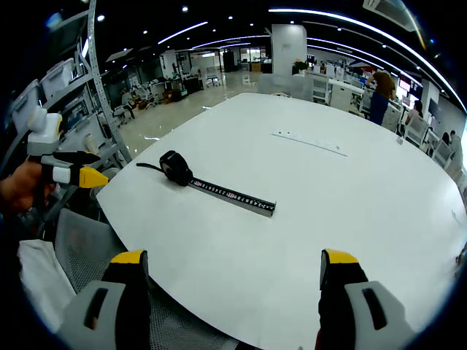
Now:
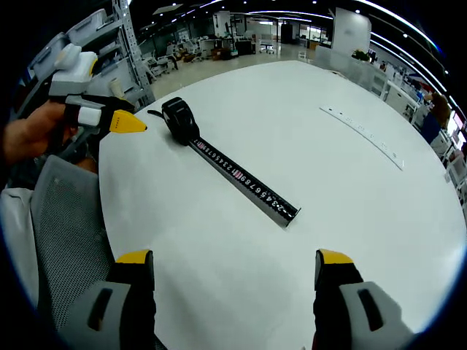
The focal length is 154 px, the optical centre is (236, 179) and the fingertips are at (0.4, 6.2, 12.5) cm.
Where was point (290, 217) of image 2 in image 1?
[272, 209]
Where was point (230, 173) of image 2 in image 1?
[225, 196]
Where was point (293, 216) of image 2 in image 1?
[273, 208]
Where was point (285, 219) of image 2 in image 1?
[270, 211]
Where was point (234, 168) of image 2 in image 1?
[227, 192]
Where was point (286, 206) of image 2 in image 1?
[267, 204]
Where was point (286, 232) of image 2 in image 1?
[272, 219]
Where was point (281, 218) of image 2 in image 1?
[267, 211]
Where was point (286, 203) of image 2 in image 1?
[266, 202]
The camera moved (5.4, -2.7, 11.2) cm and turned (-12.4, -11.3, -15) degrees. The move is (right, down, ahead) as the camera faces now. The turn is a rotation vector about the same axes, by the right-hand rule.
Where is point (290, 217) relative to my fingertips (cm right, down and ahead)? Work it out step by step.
Same point in image 1: (272, 209)
Lens distortion: small
Without the rotation = (272, 209) rotated by (12.4, 11.3, 15) degrees = (299, 189)
Shift in y = 189 - 217 = -28 px
Pixels from centre = 189 - 179 = 10 px
Depth = (focal length * move down - pixels from centre * move ahead) / shift = (154 * (-2.7) - 10 * 11.2) / (-28) = (-415.8 - 112) / (-28) = -527.8 / (-28) = 18.8 cm
Right of the camera: about 7.1 cm
Down from the camera: about 5.0 cm
From the fingertips = (right, down, depth) - fingertips = (7.1, 5.0, 18.8) - (0.4, 6.2, 12.5) = (6.7, -1.2, 6.3) cm
Would the fingertips close on that exact spot? no
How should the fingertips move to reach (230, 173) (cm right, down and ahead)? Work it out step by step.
Same point in image 1: (225, 196)
Lens distortion: small
Without the rotation = (225, 196) rotated by (12.4, 11.3, 15) degrees = (256, 163)
Shift in x = 256 - 230 = 26 px
Pixels from centre = 256 - 236 = 20 px
Depth = (focal length * move right - pixels from centre * move ahead) / shift = (154 * 5.4 - 20 * 11.2) / 26 = (831.6 - 224) / 26 = 607.6 / 26 = 23.4 cm
Right of the camera = (x - centre x) * depth / focal length = (230 - 236) * 23.4 / 154 = -0.9 cm
Down from the camera = (y - centre y) * depth / focal length = (173 - 179) * 23.4 / 154 = -0.9 cm
From the fingertips = (right, down, depth) - fingertips = (-0.9, -0.9, 23.4) - (0.4, 6.2, 12.5) = (-1.3, -7.1, 10.9) cm
Would the fingertips close on that exact spot? no
